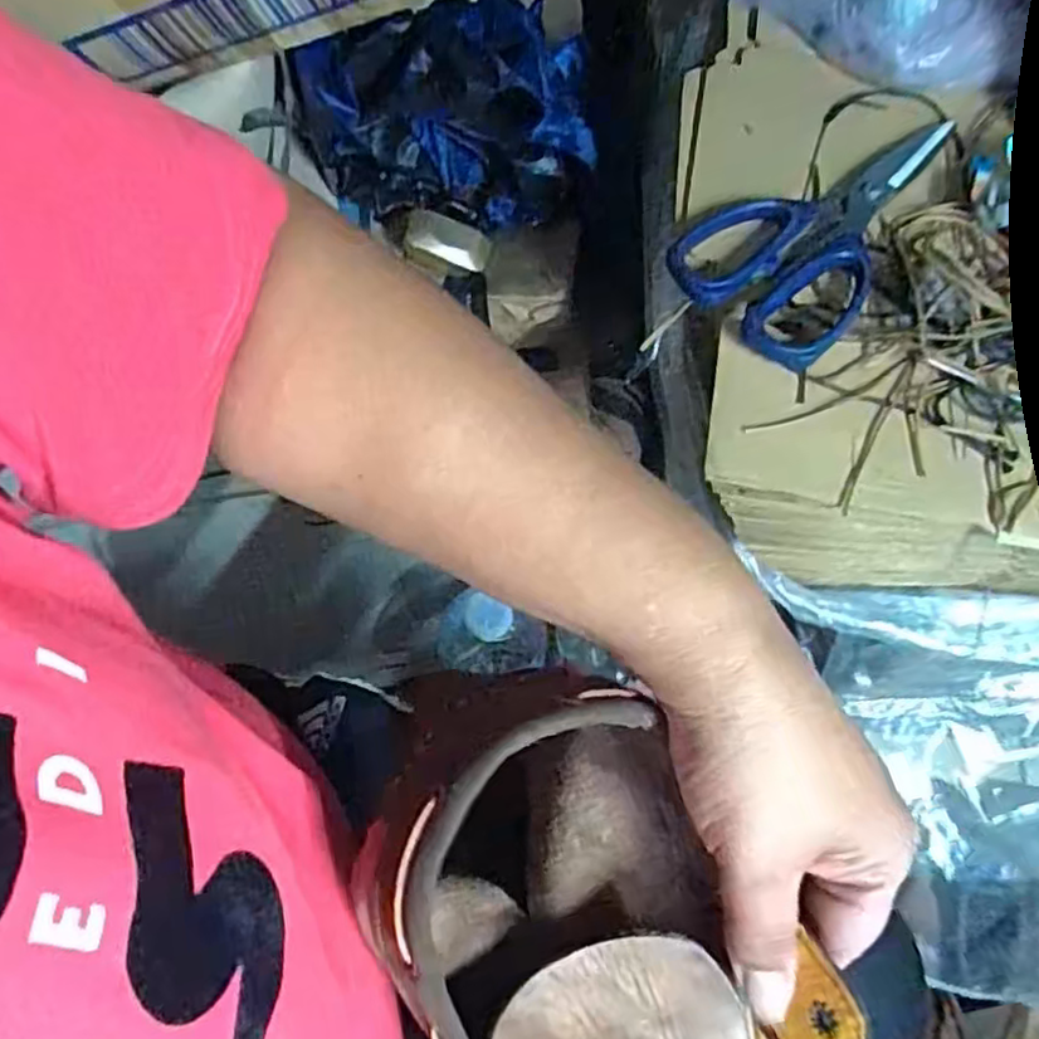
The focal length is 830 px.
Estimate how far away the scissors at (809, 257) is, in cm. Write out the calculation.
Edges: (739, 338), (954, 122)
True span across the line of sight: about 14.3 cm
Apparent span = sqrt((954 - 739)^2 + (338 - 122)^2) = 305 px
Depth = focal length * true span / apparent span = 830 * 14.3 / 305 = 38.9 cm
